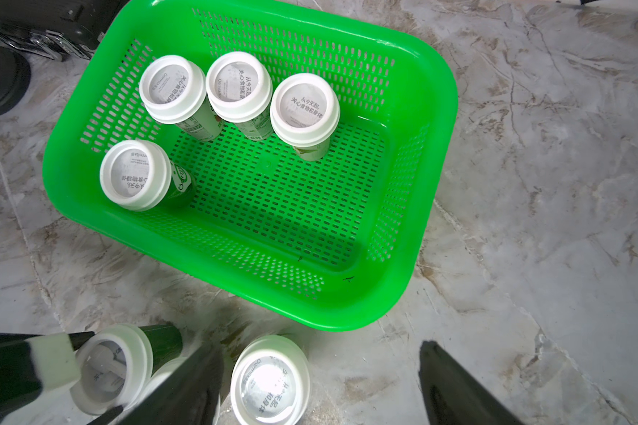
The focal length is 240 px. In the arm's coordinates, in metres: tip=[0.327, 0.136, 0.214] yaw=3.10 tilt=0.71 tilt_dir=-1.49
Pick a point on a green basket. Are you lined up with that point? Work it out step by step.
Green basket: at (303, 236)
Spot straight below the gripper: (335, 317)
Gap right in the picture ≈ -0.044 m
Gap up in the picture ≈ 0.076 m
Picture right, in the arm's axes = (cos(yaw), sin(yaw)) = (cos(3.10), sin(3.10)) = (-0.999, 0.042)
Picture up, in the arm's axes = (-sin(yaw), cos(yaw)) = (-0.042, -0.999)
Move = gap right × picture right + gap up × picture up = -0.044 × (-0.999, 0.042) + 0.076 × (-0.042, -0.999) = (0.041, -0.078) m
Goal = tip + move = (0.327, 0.136) + (0.041, -0.078) = (0.368, 0.058) m
Length of the move = √(0.041² + (-0.078)²) = 0.088 m
Lined up (within 0.02 m)? 0.088 ≥ 0.02, so no
